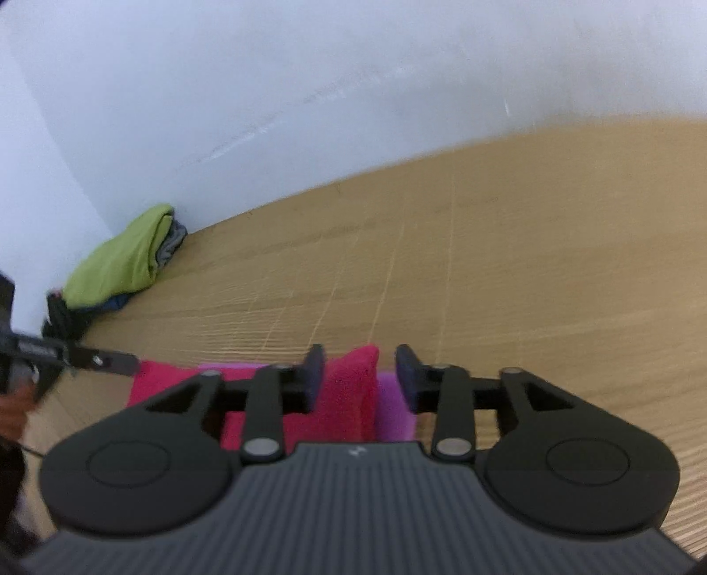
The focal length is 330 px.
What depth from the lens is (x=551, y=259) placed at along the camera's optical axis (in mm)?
226

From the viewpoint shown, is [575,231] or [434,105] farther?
[434,105]

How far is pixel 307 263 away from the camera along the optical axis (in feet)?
1.293

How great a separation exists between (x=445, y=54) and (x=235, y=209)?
1.681ft

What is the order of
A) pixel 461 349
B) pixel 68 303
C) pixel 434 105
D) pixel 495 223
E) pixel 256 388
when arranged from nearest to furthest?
pixel 256 388 < pixel 461 349 < pixel 495 223 < pixel 434 105 < pixel 68 303

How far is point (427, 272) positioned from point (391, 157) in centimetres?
28.9

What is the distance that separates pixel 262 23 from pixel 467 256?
47.0 cm

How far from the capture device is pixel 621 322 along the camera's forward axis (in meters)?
0.157

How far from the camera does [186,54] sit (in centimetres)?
43.2

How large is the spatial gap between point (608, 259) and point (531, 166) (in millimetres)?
191

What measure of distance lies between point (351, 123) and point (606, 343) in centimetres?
46.2

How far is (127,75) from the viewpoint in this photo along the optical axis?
0.479 metres

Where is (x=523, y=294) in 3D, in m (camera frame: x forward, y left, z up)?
(0.218, -0.133, -0.001)

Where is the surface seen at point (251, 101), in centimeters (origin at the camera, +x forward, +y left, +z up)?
(47.9, 16.1, 33.1)

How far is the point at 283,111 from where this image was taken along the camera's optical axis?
480 mm

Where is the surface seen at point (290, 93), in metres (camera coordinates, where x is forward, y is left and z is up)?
(0.455, 0.089, 0.324)

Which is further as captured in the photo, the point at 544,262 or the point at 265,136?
the point at 265,136

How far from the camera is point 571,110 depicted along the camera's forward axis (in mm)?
345

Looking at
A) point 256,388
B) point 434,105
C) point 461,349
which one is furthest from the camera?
point 434,105

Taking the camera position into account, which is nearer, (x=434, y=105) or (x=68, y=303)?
(x=434, y=105)

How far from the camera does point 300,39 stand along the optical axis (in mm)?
386

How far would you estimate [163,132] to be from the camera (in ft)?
1.875

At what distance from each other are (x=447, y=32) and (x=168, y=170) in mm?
636
